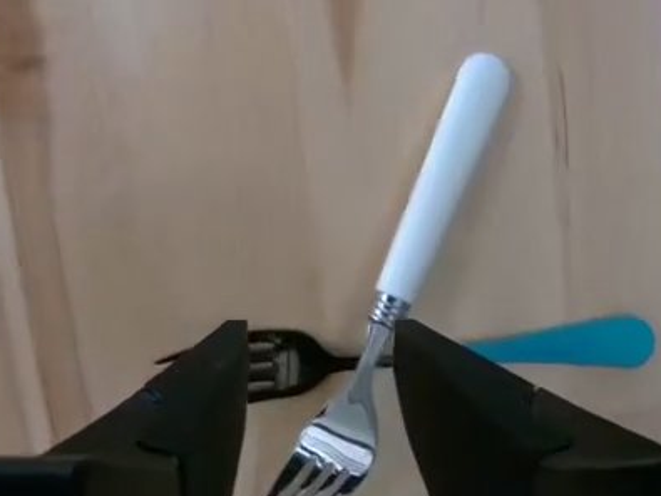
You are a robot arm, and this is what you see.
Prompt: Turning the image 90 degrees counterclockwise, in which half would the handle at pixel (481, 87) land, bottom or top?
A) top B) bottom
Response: A

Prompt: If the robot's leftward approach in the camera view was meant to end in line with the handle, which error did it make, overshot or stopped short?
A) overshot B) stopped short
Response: A

